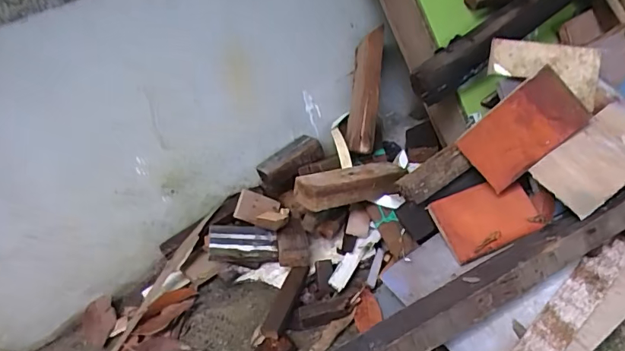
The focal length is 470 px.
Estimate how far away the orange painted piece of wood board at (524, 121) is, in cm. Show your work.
Endpoints: (474, 168), (571, 90)
Real size ≈ 20.3 cm
Apparent size = √((571 - 474)² + (168 - 90)²) = 124 px
Depth = focal length × real size / apparent size = 470 × 20.3 / 124 = 76.9 cm
